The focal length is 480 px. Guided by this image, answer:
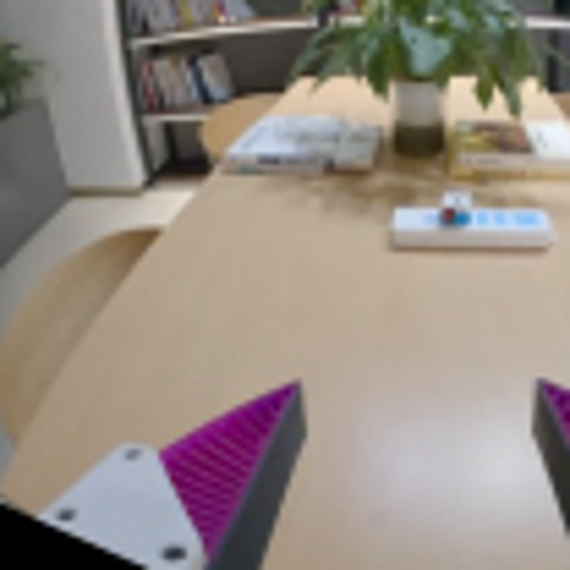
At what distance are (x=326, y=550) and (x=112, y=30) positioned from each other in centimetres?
246.1

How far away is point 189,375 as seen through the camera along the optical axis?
468 millimetres

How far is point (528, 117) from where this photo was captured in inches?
34.13

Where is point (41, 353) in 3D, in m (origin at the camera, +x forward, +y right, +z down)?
(0.612, -0.356, 0.110)

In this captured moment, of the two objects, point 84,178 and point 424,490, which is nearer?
point 424,490

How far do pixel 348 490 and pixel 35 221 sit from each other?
8.759 ft

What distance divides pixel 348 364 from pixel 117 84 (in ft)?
7.536

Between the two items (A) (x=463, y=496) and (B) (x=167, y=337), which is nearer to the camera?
(A) (x=463, y=496)

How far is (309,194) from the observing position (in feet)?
2.352

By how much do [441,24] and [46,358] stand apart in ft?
2.470

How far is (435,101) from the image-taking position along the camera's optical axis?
715 mm

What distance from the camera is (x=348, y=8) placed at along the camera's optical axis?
1.869 metres

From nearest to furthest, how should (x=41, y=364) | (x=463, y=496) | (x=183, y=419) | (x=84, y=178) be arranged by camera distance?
1. (x=463, y=496)
2. (x=183, y=419)
3. (x=41, y=364)
4. (x=84, y=178)

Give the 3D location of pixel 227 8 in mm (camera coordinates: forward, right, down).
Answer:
(2012, -344, -1277)

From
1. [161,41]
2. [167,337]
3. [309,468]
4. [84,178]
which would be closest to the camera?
[309,468]

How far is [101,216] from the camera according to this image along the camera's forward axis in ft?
8.274

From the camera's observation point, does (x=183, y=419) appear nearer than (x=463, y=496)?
No

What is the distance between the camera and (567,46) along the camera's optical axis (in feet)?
5.105

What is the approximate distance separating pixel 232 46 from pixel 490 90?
6.679 ft

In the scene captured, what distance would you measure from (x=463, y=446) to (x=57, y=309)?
1.935ft

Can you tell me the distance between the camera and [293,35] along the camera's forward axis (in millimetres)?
2185

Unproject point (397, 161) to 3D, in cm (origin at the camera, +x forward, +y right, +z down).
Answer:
(76.4, 18.4, -20.5)

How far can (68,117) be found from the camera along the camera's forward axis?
2.425 metres
